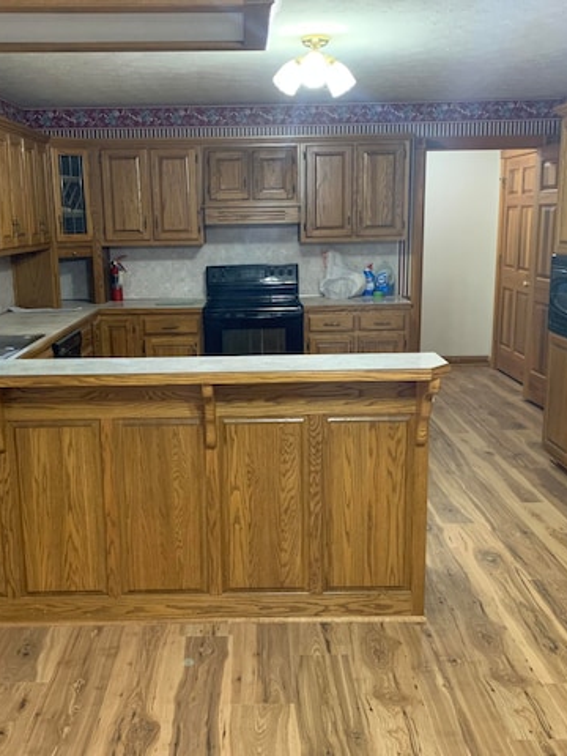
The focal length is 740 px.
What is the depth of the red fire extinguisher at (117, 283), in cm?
591.4
